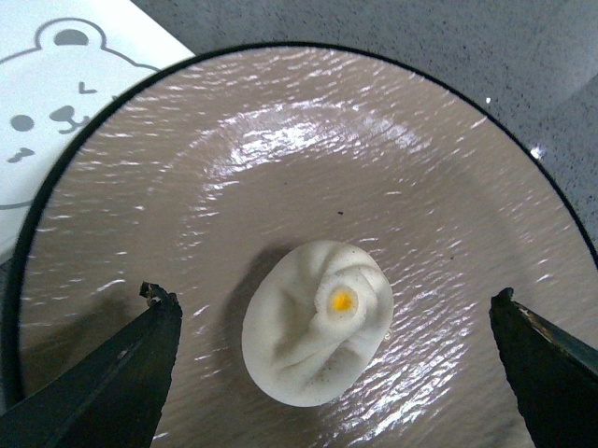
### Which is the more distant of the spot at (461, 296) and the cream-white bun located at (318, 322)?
spot at (461, 296)

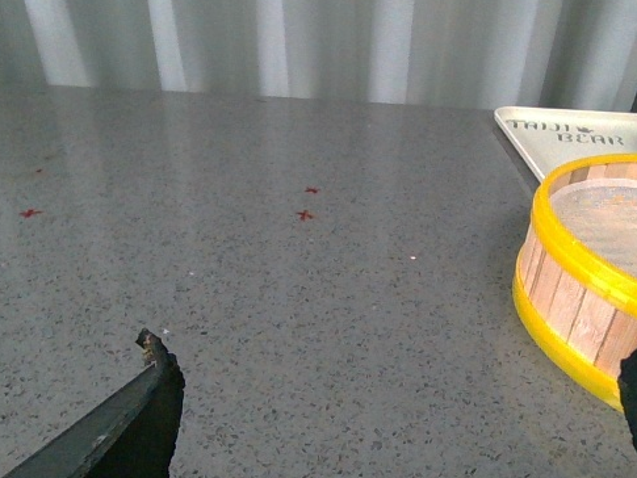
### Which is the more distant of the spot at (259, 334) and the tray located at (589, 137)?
tray located at (589, 137)

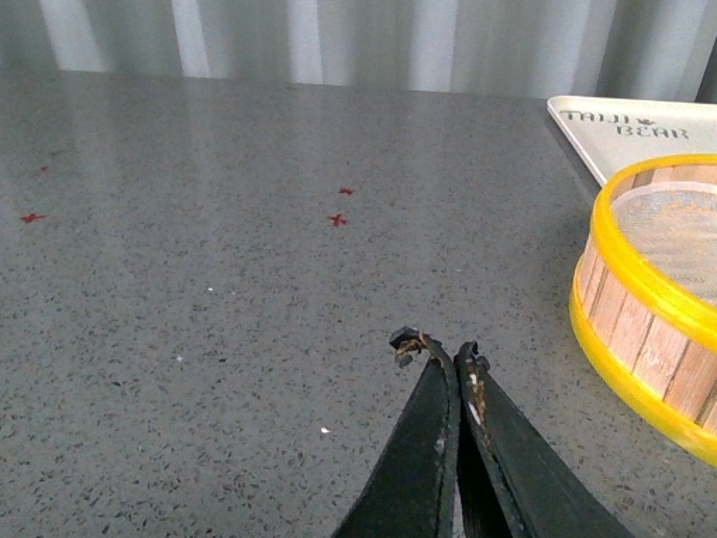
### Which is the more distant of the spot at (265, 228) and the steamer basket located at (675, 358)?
spot at (265, 228)

